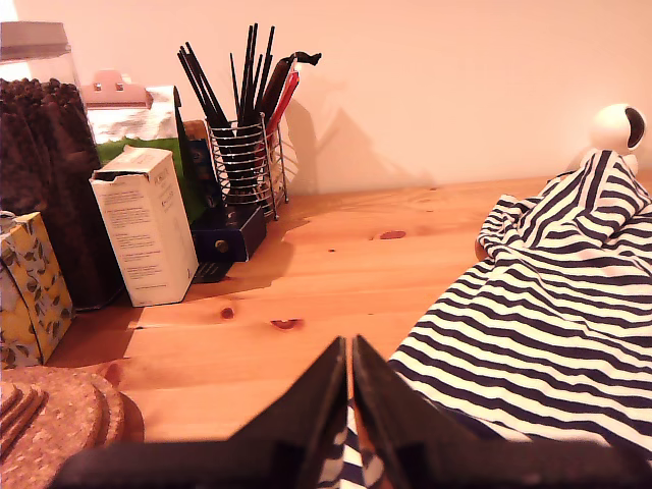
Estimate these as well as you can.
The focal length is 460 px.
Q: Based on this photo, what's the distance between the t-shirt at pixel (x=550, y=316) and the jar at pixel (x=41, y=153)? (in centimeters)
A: 50.4 centimeters
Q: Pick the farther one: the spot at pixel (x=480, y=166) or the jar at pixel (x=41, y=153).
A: The spot at pixel (x=480, y=166)
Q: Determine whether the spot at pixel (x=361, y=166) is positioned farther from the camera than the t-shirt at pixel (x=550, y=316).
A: Yes
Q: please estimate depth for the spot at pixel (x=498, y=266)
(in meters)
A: 0.515 meters
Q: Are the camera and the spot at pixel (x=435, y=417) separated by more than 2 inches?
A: Yes
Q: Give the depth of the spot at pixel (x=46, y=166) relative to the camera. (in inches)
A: 17.5 inches
